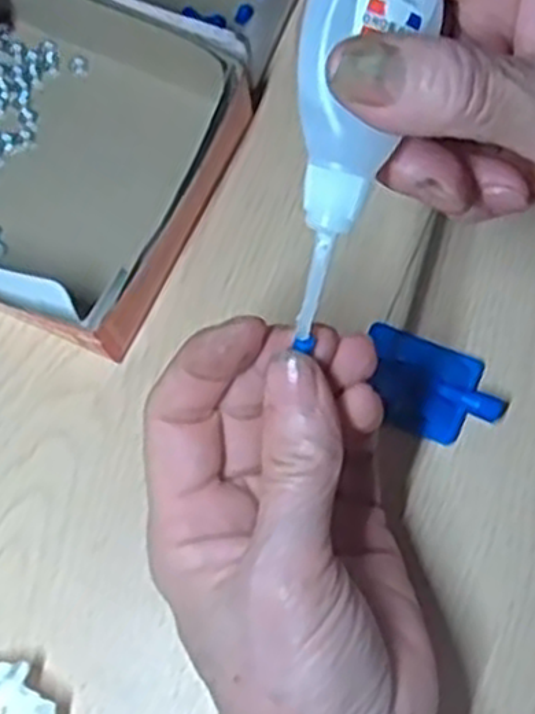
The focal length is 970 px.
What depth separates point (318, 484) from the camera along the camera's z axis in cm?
26.6

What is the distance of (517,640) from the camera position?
13.16 inches

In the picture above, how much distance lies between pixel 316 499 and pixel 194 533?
0.045 metres

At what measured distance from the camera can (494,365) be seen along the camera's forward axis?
36.3 centimetres

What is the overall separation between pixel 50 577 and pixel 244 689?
0.382 feet

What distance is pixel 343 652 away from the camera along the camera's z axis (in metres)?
0.261

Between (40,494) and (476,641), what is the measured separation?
0.168m

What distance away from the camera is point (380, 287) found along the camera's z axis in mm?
373

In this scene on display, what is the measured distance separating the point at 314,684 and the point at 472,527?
0.112 m

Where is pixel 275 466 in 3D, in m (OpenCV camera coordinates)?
(0.002, 0.030, 0.269)

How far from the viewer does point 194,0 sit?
0.421 meters

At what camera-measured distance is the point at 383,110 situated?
0.236 meters

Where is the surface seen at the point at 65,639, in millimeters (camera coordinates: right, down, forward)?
(-71, 100, 348)

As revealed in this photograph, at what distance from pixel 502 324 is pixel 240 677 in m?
0.173

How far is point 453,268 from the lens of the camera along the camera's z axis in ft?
1.223

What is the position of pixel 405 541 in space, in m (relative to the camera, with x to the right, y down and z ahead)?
(0.050, 0.067, 0.346)

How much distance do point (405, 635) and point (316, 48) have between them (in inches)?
6.65

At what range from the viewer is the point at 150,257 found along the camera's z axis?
1.187 ft
